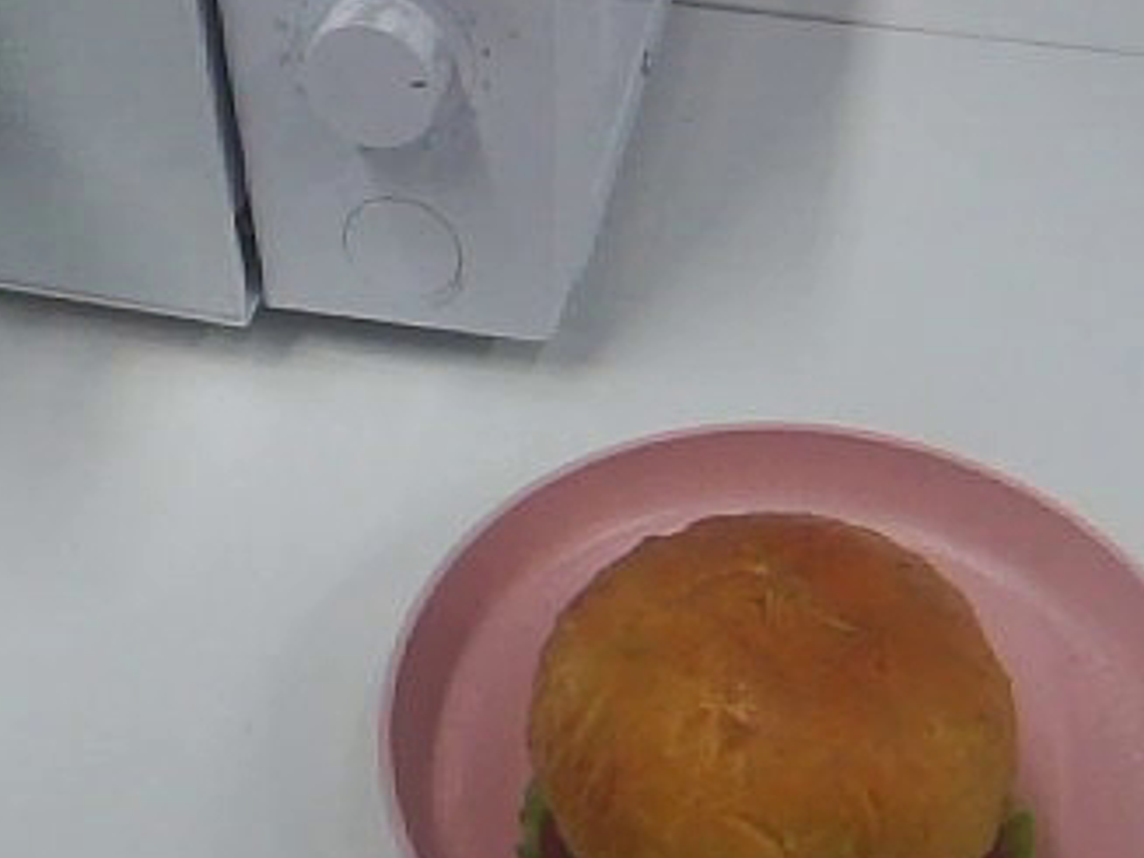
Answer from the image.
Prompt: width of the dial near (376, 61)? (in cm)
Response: ~3.6 cm

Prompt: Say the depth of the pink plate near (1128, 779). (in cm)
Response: ~43.6 cm

